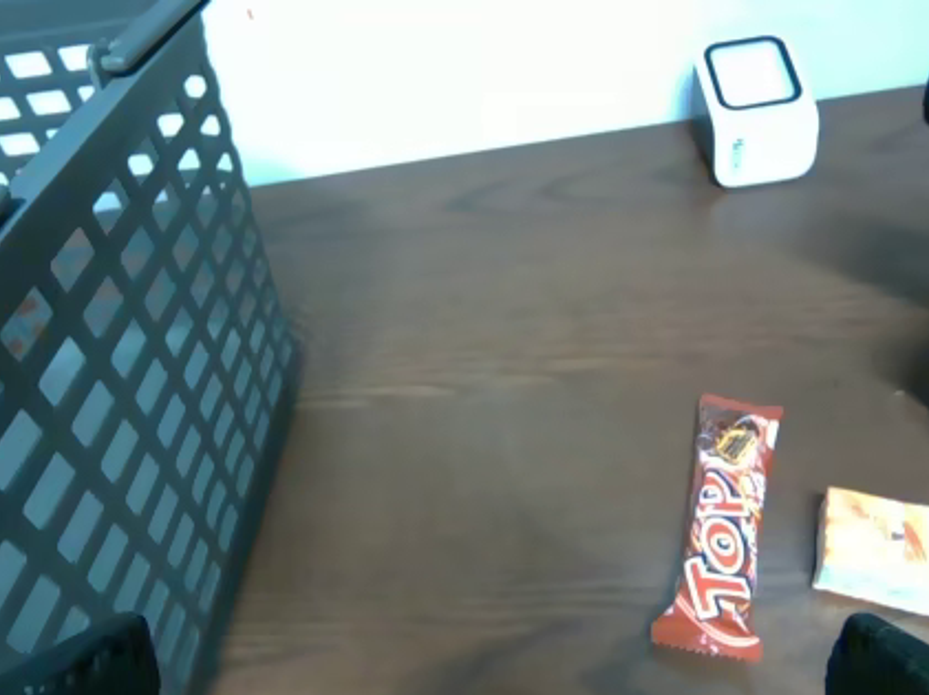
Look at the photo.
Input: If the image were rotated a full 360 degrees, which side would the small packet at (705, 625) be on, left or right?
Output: Right
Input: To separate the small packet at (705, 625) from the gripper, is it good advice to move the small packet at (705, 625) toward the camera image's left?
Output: No
